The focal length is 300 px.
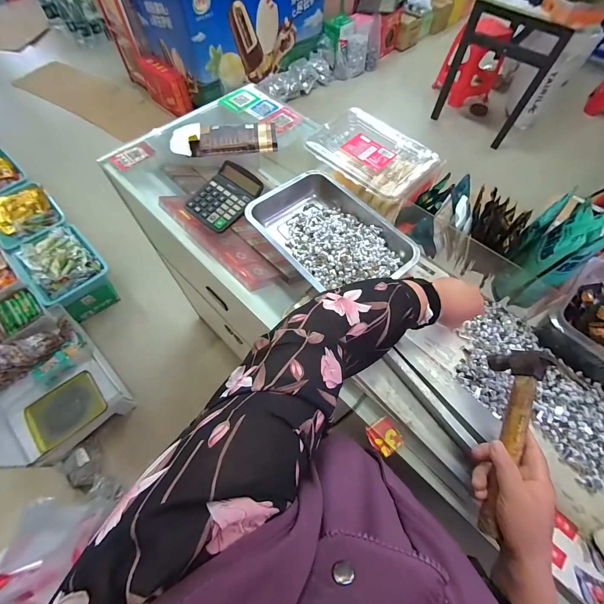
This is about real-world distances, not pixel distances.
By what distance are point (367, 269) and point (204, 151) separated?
493 mm

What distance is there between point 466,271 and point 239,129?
616 mm

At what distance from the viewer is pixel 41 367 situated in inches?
46.86

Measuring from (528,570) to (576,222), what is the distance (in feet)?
1.462

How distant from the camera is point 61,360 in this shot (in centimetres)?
120.1

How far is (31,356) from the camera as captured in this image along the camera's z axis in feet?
3.795

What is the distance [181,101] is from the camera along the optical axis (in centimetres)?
213.5

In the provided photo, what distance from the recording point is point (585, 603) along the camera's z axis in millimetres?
354

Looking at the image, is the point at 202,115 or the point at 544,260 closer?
the point at 544,260

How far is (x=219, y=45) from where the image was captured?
1892 millimetres

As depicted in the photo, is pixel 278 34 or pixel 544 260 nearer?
pixel 544 260

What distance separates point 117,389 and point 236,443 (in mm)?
1300

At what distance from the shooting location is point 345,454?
0.922 ft

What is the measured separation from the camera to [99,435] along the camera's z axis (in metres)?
1.235

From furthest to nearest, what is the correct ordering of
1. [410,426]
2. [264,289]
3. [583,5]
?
[583,5], [264,289], [410,426]

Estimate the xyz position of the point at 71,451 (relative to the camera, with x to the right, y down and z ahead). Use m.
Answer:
(-0.909, 0.588, 1.166)

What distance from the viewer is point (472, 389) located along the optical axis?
18.34 inches

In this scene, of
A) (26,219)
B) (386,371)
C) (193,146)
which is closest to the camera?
(386,371)

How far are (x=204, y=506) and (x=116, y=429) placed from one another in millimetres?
1459

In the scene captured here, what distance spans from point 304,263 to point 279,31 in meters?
2.440

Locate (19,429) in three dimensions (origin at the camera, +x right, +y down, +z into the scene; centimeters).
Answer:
(-107.6, 48.6, 112.5)

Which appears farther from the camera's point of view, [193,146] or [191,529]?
[193,146]

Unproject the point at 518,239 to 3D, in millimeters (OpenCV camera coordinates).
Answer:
(371, -108, 506)
